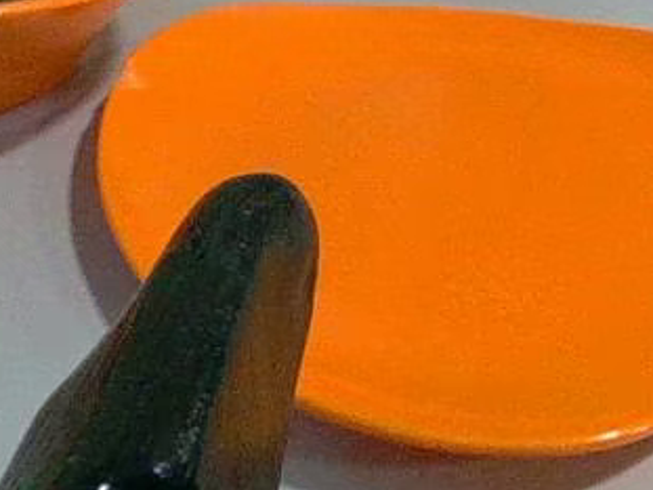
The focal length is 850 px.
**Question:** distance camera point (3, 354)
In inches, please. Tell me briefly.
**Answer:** In camera coordinates, point (3, 354) has a depth of 8.4 inches.

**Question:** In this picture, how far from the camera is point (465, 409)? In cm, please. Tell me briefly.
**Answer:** The estimated depth of point (465, 409) from the camera is 18.5 centimeters.

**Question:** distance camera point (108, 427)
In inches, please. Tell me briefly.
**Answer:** In this image, the depth of point (108, 427) is roughly 2.5 inches.

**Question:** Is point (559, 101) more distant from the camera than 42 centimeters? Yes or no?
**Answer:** no

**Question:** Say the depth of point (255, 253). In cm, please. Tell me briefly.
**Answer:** The range from the camera to point (255, 253) is 8.0 centimeters.

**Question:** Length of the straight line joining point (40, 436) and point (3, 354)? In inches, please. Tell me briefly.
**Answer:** Measured in 3D, the distance from point (40, 436) to point (3, 354) is 6.1 inches.

